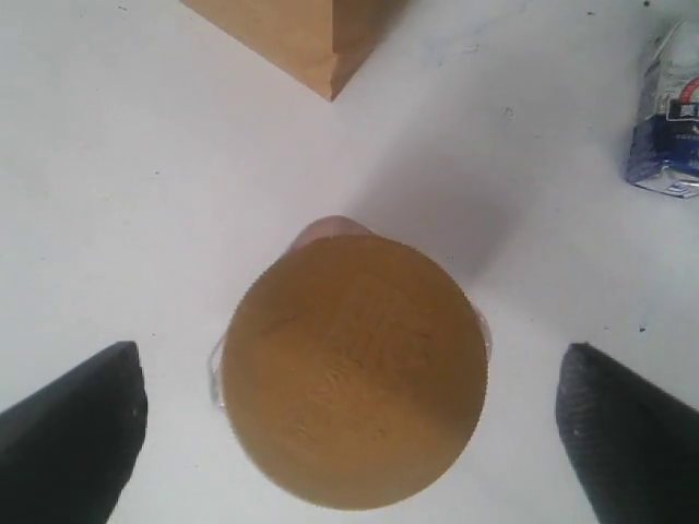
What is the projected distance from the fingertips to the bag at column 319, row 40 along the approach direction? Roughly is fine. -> 8 in
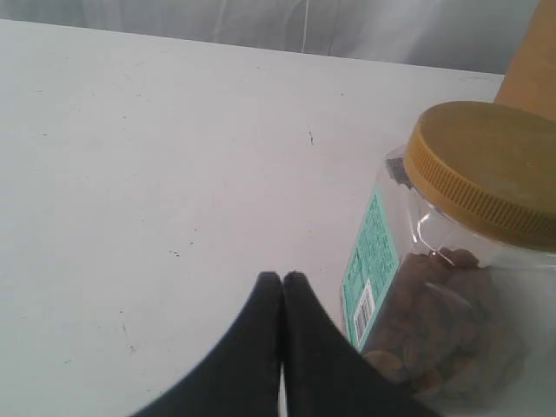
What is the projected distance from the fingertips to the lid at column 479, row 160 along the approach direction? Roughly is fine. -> 3 in
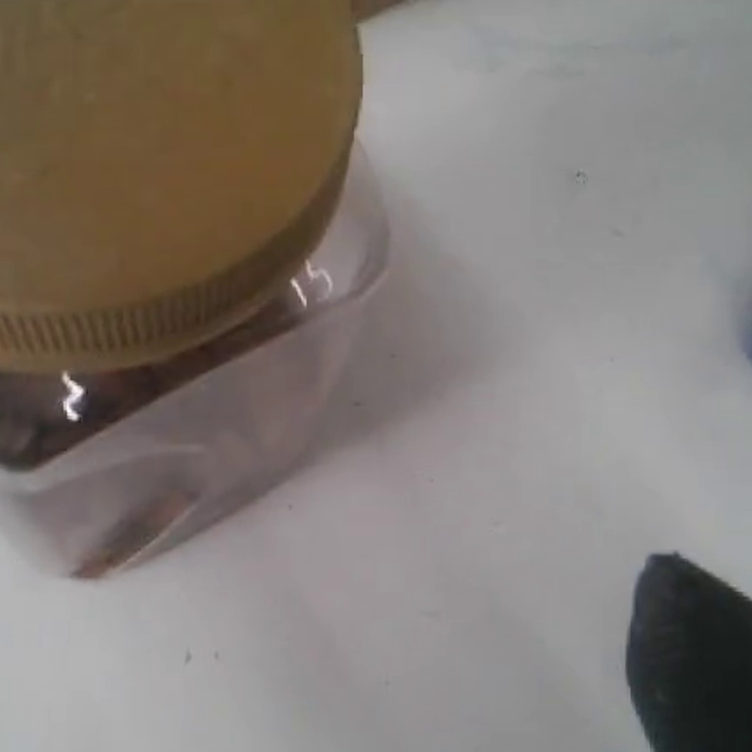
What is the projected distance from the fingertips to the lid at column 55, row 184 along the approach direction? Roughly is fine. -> 1 in
